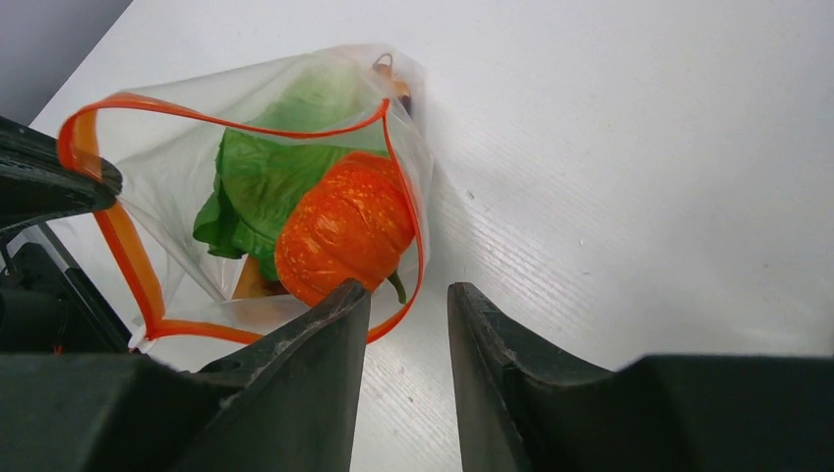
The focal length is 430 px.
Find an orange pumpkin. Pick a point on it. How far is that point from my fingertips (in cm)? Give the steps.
Where the fingertips would meet: at (406, 286), depth: about 14.9 cm
Orange pumpkin: at (345, 236), depth: about 17.8 cm
Ahead = object depth - fingertip depth = 17.8 - 14.9 = 2.9 cm
Right of the fingertips: about -2.6 cm
Down from the fingertips: about -1.7 cm
Distance = sqrt(ahead^2 + right^2 + down^2) = sqrt(2.9^2 + (-2.6)^2 + (-1.7)^2) = 4.2 cm
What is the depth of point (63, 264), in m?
0.45
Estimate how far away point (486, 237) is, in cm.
34.5
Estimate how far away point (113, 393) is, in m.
0.03
